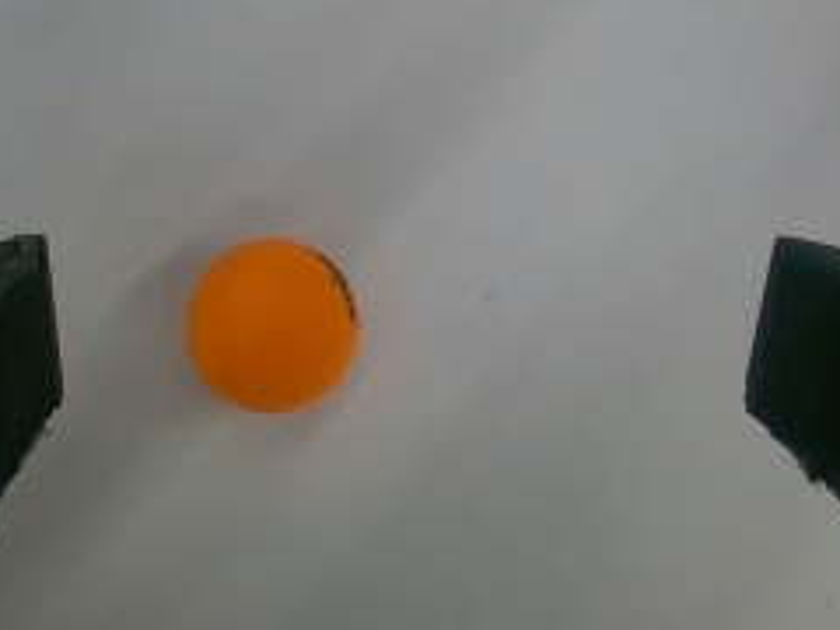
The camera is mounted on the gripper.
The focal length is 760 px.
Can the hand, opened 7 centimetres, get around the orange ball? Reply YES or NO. YES.
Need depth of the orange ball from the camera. Approx. 17 centimetres.
